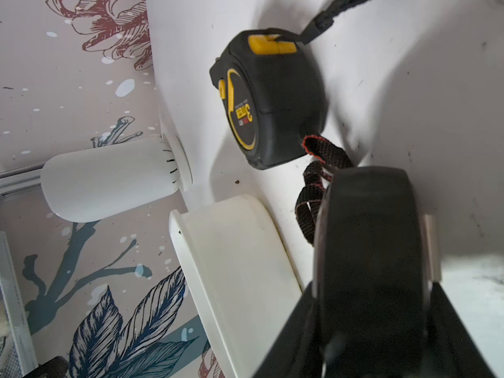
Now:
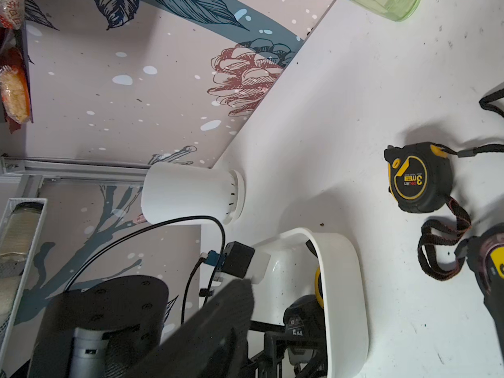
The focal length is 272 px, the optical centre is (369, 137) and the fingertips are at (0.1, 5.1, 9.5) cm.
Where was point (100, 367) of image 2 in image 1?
out of view
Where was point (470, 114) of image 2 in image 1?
out of view
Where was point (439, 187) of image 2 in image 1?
[283, 116]
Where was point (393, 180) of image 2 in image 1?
[230, 120]
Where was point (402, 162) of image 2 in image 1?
[226, 85]
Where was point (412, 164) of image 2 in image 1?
[235, 85]
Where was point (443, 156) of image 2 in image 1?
[283, 50]
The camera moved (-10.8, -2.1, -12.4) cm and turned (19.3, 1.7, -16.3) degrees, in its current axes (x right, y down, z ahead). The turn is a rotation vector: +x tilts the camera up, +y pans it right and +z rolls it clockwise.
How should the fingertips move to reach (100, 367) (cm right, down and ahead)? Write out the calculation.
In image 1: out of view, so can't triangulate
Estimated depth ≈ 18.6 cm
Right of the camera ≈ -18.5 cm
Down from the camera ≈ 14.7 cm
Offset = (right, down, depth) - fingertips = (-18.5, 14.7, 18.6) - (0.1, 5.1, 9.5) = (-18.6, 9.6, 9.1) cm
Between the fingers? no
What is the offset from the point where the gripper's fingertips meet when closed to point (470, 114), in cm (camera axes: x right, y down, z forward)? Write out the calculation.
In image 1: out of view, so can't triangulate
Estimated depth ≈ 26.3 cm
Right of the camera = (x - centre x) * depth / focal length = (470 - 369) * 26.3 / 272 = 9.8 cm
Down from the camera = (y - centre y) * depth / focal length = (114 - 137) * 26.3 / 272 = -2.2 cm
Offset = (right, down, depth) - fingertips = (9.8, -2.2, 26.3) - (0.1, 5.1, 9.5) = (9.7, -7.3, 16.8) cm
Between the fingers? no
